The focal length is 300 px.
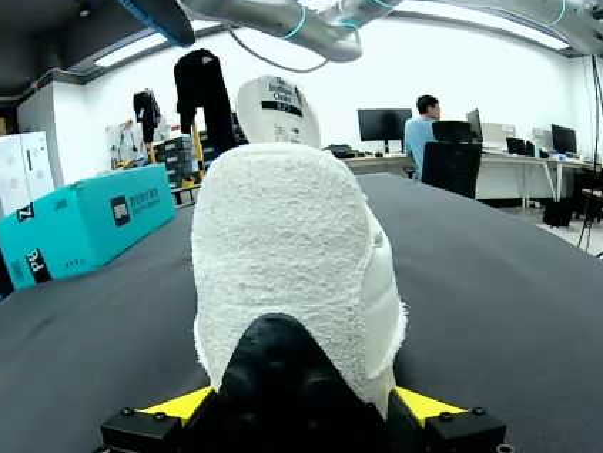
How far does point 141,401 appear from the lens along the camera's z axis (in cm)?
13.8

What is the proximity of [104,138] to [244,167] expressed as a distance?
4106 mm

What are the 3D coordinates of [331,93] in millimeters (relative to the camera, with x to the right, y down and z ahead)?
(316, -1477, 3073)

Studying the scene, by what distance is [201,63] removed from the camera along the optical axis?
6.637 feet

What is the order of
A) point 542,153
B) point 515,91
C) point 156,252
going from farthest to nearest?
1. point 515,91
2. point 542,153
3. point 156,252

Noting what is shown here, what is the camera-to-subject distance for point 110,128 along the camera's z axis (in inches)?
122.81

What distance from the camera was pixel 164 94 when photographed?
3.053 meters

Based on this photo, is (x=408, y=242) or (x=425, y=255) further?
(x=408, y=242)

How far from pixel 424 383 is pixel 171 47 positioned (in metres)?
3.936

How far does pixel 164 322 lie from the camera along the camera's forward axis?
229 mm

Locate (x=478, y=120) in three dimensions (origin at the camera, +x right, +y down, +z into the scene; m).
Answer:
(1.797, -1.183, 2.612)

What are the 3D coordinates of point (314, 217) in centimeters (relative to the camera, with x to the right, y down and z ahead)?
(0.4, -0.3, 8.3)

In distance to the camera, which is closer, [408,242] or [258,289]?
[258,289]

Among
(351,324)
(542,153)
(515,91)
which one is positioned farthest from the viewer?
(515,91)

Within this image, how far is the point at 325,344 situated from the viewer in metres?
0.079

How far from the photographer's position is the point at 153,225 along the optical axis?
65.2cm

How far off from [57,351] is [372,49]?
11.909 feet

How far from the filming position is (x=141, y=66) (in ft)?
9.693

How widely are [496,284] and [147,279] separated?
0.379 metres

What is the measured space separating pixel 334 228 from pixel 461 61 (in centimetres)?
400.5

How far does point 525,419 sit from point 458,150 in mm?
2097

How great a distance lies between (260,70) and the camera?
2991mm

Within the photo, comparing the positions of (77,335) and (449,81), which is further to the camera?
(449,81)
